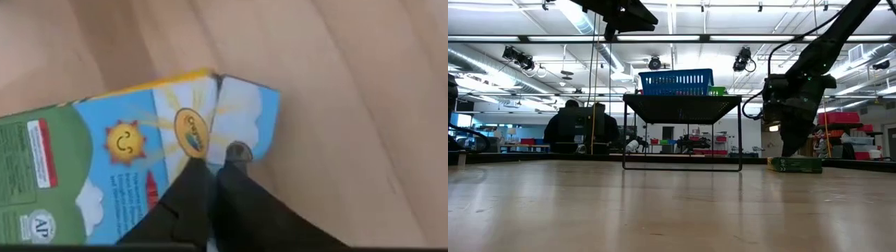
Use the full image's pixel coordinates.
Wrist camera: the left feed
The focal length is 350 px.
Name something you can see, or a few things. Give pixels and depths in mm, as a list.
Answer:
- box (121, 166): 113 mm

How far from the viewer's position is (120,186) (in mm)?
113

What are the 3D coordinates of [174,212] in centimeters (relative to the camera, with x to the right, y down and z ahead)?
(-1.0, 1.7, 7.0)

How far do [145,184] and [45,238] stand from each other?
0.044 m

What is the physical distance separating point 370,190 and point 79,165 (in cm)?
9.6

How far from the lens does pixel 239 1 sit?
0.128 metres

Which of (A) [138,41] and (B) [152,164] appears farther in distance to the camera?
(A) [138,41]

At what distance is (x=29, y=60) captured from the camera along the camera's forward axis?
150 mm

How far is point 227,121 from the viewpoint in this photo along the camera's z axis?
110 millimetres

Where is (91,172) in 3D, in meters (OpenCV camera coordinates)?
(-0.045, 0.016, 0.115)

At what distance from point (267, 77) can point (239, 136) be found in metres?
0.028

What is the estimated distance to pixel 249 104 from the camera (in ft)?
0.367

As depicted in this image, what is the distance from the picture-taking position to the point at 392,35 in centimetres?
11.8

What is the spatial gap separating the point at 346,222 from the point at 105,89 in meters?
0.102

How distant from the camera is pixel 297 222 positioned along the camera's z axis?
70 mm

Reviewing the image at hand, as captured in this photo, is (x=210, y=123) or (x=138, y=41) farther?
(x=138, y=41)

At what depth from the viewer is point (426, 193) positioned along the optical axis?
117 mm
